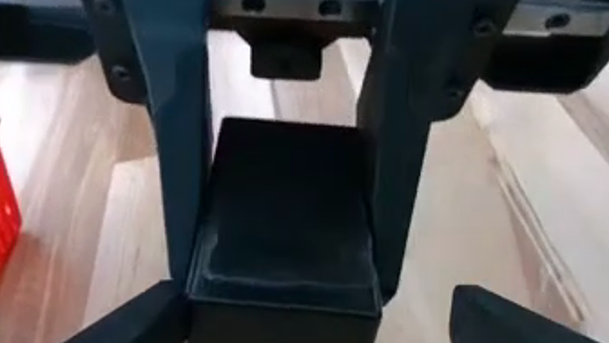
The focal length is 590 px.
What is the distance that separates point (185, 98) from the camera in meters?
0.125

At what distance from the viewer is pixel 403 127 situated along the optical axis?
0.415ft

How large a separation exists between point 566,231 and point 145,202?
18.2 centimetres

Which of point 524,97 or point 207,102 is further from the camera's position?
point 524,97

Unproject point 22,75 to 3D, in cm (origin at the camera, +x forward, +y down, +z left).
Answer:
(41.5, -6.9, 20.3)

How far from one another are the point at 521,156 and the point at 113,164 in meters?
0.201

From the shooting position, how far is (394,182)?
0.122 metres

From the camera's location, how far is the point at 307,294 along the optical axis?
0.331 ft

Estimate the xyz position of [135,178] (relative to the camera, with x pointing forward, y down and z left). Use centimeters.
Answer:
(29.5, 0.4, 8.7)

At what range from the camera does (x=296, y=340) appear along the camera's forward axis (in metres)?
0.103

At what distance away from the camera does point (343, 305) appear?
0.329ft

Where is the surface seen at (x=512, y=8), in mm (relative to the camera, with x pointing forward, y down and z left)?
(138, -36, -46)

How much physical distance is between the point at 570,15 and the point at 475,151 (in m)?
0.112

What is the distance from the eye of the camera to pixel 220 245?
0.355 ft

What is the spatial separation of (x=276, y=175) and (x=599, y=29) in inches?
3.93

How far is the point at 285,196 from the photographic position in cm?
12.0

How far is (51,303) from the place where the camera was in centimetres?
23.7

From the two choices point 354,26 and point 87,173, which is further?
point 87,173

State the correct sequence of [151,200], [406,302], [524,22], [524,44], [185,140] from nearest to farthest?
1. [185,140]
2. [524,22]
3. [524,44]
4. [406,302]
5. [151,200]

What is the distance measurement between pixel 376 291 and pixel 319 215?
0.067ft

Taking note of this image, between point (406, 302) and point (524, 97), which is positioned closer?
point (406, 302)

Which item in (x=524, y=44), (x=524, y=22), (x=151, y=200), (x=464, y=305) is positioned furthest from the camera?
(x=151, y=200)

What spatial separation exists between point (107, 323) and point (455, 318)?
2.37 inches
